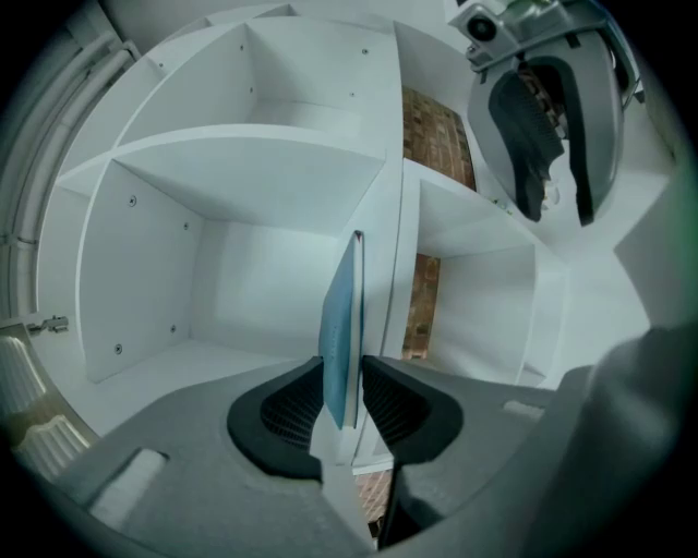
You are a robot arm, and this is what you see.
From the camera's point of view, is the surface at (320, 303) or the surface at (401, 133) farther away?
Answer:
surface at (320, 303)
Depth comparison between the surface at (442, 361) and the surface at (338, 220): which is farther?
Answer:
surface at (442, 361)
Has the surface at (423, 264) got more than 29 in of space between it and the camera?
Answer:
Nope
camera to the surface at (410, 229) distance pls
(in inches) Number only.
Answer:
5
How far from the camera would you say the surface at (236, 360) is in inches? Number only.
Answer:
10
